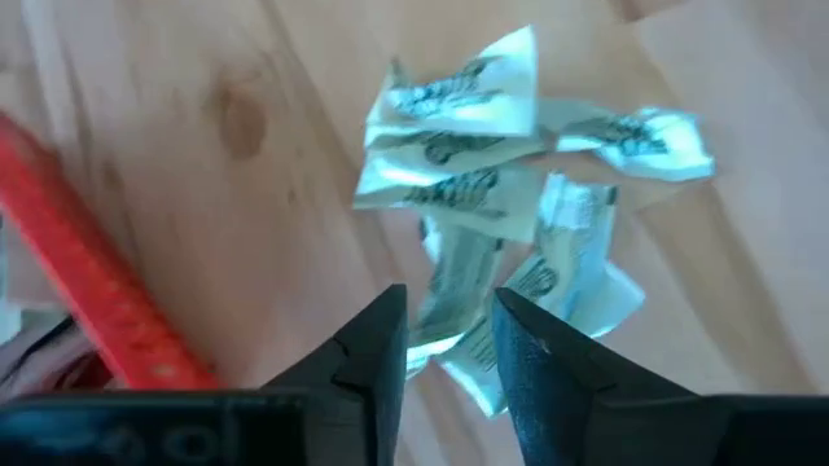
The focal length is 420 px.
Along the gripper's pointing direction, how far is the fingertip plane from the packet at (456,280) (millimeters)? 24 mm
